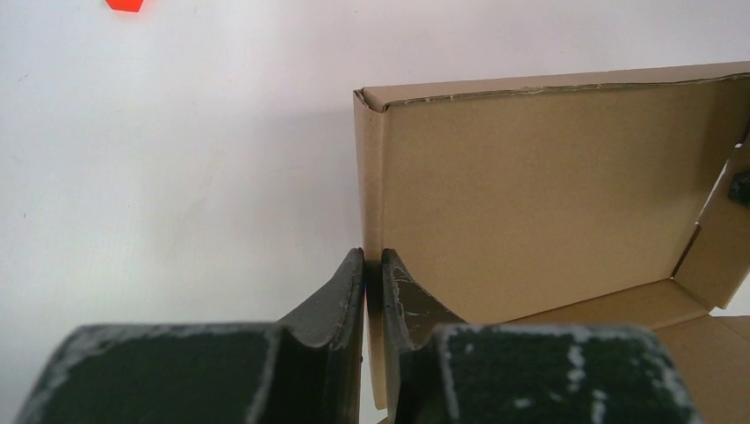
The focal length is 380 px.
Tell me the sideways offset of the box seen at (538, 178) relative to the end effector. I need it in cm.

Around 7.5 centimetres right.

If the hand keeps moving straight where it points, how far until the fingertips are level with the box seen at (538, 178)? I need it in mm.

Estimated 41 millimetres.

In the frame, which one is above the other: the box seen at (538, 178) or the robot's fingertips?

The box seen at (538, 178) appears above the robot's fingertips in the frame.

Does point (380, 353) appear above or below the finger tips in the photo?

Point (380, 353) appears below the finger tips in the photo.

